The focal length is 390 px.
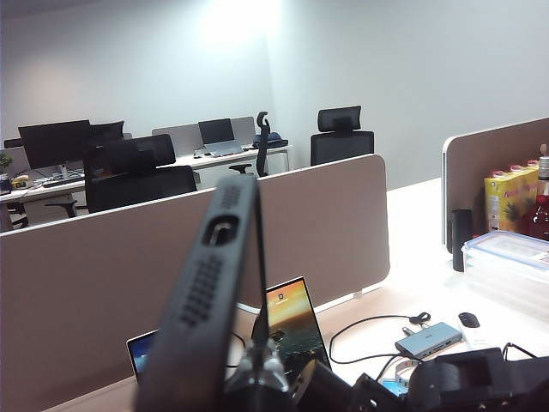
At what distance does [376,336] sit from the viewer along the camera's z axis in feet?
2.647

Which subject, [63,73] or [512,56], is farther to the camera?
[63,73]

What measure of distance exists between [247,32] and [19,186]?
3.134 metres

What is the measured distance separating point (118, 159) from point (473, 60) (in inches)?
84.88

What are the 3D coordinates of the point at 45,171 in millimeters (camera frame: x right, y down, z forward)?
(-2272, -342, 3760)

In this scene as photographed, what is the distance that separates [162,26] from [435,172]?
3.636 m

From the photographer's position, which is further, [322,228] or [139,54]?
[139,54]

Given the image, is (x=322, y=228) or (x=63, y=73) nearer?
(x=322, y=228)

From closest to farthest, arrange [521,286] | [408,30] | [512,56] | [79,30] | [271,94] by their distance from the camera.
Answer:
1. [521,286]
2. [512,56]
3. [408,30]
4. [79,30]
5. [271,94]

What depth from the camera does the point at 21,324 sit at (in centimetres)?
64.1

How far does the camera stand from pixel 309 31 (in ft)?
13.114

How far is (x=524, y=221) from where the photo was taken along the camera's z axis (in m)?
1.015

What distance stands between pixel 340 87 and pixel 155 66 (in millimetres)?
2377

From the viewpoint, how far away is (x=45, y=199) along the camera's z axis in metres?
3.398

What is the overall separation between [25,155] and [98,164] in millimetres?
1731

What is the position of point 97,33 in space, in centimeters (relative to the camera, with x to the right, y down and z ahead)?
(-210.5, -198.6, 447.0)

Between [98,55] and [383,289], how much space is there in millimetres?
4686

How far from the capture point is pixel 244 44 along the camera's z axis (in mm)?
4968

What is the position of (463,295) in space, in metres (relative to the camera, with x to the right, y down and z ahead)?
(0.426, 0.208, 0.918)

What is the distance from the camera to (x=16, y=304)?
633mm

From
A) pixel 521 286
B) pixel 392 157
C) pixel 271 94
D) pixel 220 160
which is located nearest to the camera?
pixel 521 286

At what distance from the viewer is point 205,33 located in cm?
481.9

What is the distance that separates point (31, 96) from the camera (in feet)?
14.427
